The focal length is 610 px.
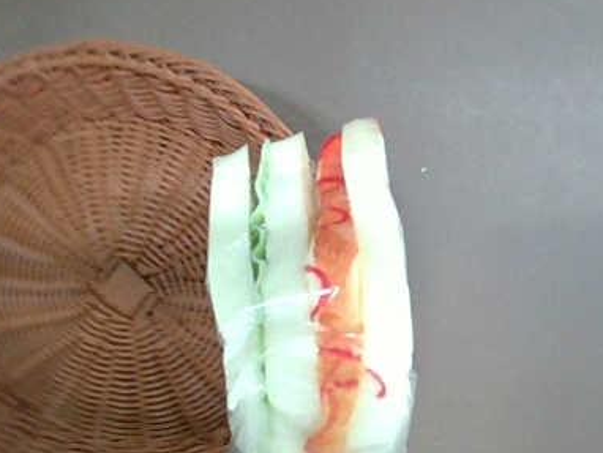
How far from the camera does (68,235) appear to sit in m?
0.41

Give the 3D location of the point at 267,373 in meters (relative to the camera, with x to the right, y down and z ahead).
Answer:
(-0.007, 0.032, 0.132)

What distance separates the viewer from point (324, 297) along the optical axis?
0.14 m

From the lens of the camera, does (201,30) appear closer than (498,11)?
No

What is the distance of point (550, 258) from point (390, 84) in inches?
5.93

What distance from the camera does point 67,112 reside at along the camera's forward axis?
0.39 metres

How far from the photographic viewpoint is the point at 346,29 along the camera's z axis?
388 millimetres

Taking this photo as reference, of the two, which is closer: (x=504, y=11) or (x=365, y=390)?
(x=365, y=390)

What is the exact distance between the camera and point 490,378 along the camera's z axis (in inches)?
15.33

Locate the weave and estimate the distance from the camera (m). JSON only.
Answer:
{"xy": [43, 278], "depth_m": 0.412}

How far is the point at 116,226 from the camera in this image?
0.40 meters

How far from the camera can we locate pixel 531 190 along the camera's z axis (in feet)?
1.24

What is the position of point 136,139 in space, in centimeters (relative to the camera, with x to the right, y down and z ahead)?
(-10.2, -5.4, 39.6)

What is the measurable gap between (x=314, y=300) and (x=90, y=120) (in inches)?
12.07

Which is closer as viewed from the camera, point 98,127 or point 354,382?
point 354,382

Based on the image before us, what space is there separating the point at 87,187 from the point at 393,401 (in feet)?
1.05

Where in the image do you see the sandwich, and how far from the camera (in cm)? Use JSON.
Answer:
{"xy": [311, 325], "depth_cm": 13.5}

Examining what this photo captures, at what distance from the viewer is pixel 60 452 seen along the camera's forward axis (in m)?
0.41

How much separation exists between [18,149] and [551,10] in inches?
13.59
